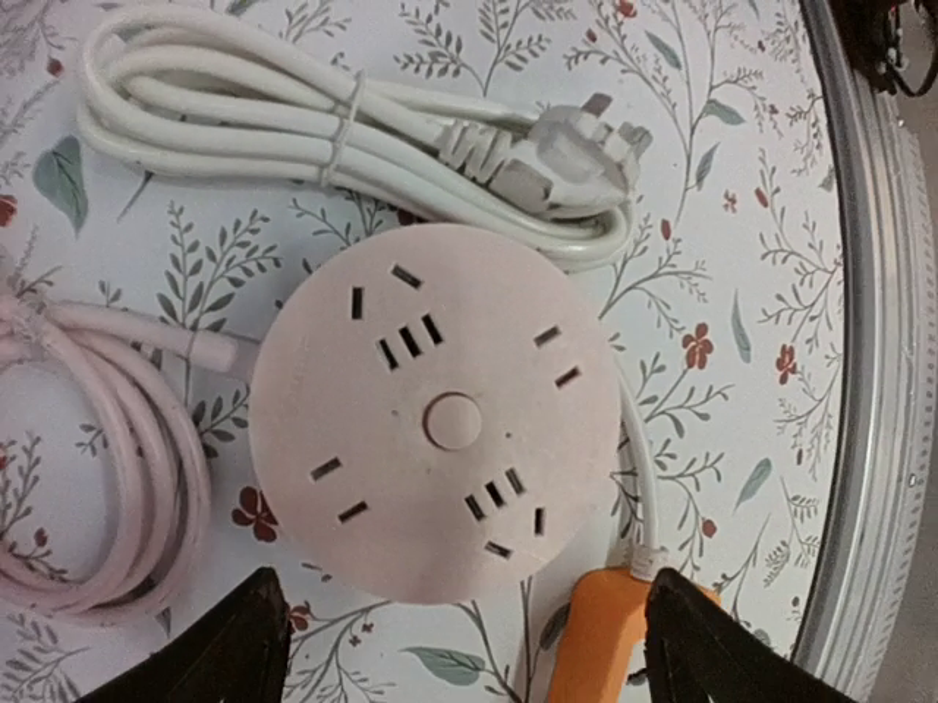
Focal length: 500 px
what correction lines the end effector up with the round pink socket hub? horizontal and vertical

0.3 inches left and 0.8 inches up.

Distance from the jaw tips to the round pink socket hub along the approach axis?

I'd say 1.6 inches.

